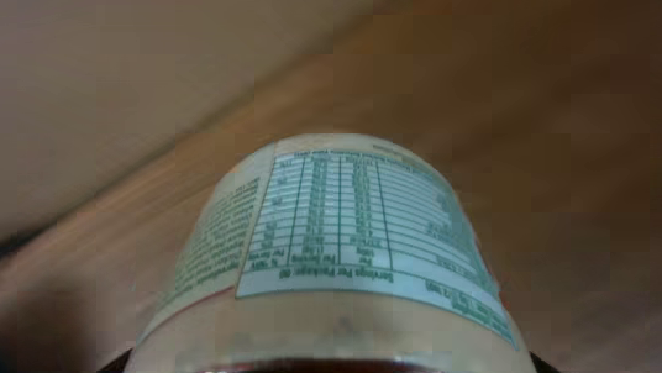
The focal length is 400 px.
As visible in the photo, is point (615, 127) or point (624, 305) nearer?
point (624, 305)

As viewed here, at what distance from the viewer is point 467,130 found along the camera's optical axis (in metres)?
0.257

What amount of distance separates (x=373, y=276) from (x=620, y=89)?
0.875 feet

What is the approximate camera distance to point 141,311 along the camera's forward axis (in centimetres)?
25.0

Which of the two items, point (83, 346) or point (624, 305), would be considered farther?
point (83, 346)

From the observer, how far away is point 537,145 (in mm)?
246

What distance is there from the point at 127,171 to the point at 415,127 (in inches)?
8.03

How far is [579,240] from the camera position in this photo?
0.224 meters

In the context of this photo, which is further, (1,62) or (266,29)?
(266,29)

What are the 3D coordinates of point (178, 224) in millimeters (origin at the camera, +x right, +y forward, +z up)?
(-102, 266, -25)

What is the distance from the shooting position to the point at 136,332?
245mm

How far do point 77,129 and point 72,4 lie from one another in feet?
0.267

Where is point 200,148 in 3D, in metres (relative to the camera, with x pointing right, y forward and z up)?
(-0.092, 0.283, 0.026)

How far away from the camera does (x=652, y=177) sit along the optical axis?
229 mm

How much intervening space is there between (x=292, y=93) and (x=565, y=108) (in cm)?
17.9

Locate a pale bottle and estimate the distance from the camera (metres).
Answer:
(340,259), 0.065 metres

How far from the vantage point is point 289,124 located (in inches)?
10.96

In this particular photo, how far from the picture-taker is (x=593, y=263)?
0.718 ft
